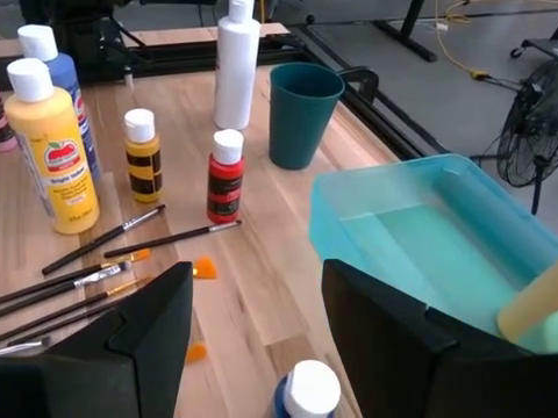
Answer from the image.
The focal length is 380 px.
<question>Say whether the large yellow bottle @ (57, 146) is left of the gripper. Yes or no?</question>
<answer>yes</answer>
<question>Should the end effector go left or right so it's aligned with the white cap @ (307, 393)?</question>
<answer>right</answer>
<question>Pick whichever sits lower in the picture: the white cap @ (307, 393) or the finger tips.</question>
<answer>the white cap @ (307, 393)</answer>
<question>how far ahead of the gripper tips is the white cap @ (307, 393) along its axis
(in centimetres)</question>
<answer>approx. 4.8 centimetres</answer>
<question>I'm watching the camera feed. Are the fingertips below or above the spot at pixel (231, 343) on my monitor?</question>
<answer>above</answer>
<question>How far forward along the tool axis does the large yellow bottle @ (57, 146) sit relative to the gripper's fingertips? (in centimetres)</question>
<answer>approx. 20.1 centimetres</answer>
